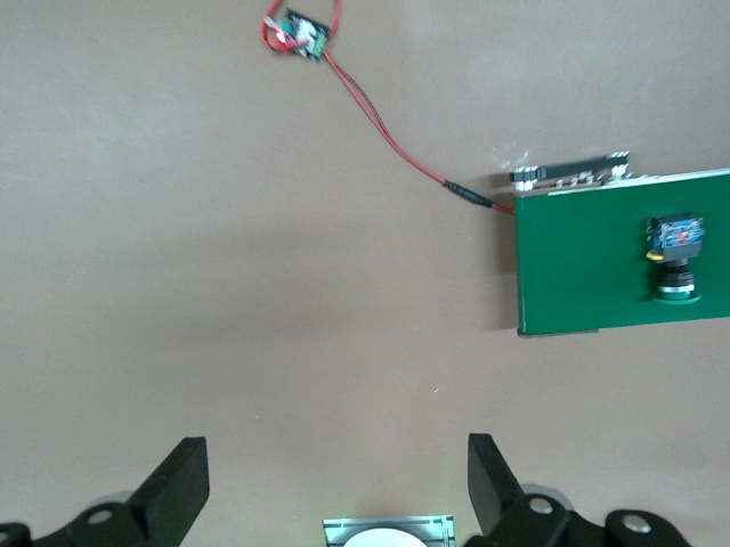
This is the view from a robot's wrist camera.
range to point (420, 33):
45.5 centimetres
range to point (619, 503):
61.7 centimetres
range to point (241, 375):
59.7 centimetres
